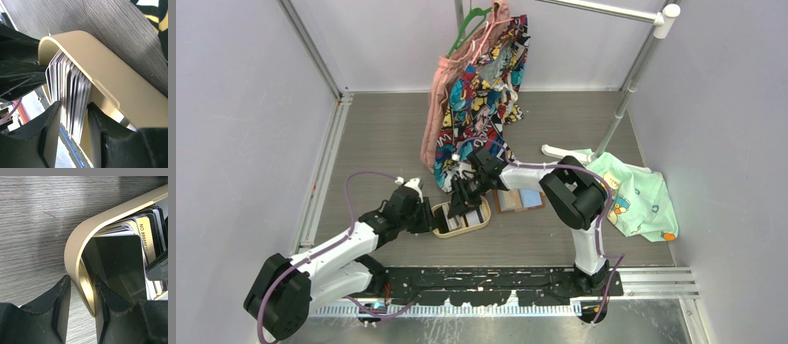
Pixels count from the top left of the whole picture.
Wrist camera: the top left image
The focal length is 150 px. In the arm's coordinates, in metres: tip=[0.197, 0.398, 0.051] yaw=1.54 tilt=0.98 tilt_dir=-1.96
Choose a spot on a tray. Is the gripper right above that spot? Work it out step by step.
Tray: at (112, 77)
Going straight down, the gripper lands at: (73, 104)
Error right in the picture ≈ 0.034 m
Error up in the picture ≈ 0.042 m
Picture right, in the arm's axes = (cos(yaw), sin(yaw)) = (cos(1.54), sin(1.54)) = (0.031, 1.000)
Picture up, in the arm's axes = (-sin(yaw), cos(yaw)) = (-1.000, 0.031)
Move = error right × picture right + error up × picture up = 0.034 × (0.031, 1.000) + 0.042 × (-1.000, 0.031) = (-0.041, 0.035) m
Goal = tip + move = (0.197, 0.398) + (-0.041, 0.035) = (0.156, 0.433) m
Length of the move = √((-0.041)² + 0.035²) = 0.054 m
Lined up (within 0.02 m)? 0.054 ≥ 0.02, so no
